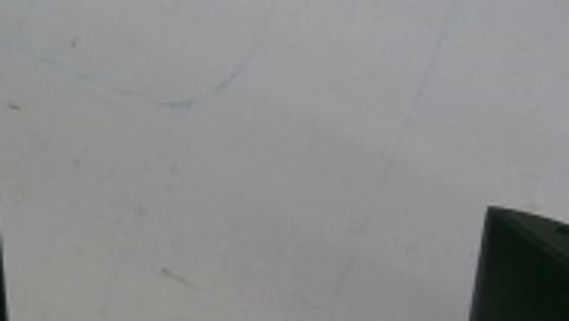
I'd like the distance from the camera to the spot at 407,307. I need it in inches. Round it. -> Depth: 10 in.
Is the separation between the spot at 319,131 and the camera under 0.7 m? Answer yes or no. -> yes
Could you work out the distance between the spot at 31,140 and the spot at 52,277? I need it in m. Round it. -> They're about 0.06 m apart.
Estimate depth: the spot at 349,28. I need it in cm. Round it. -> The depth is 29 cm.
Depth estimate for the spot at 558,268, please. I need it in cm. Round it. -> Estimated at 9 cm.
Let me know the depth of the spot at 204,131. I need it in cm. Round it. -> That's 28 cm.
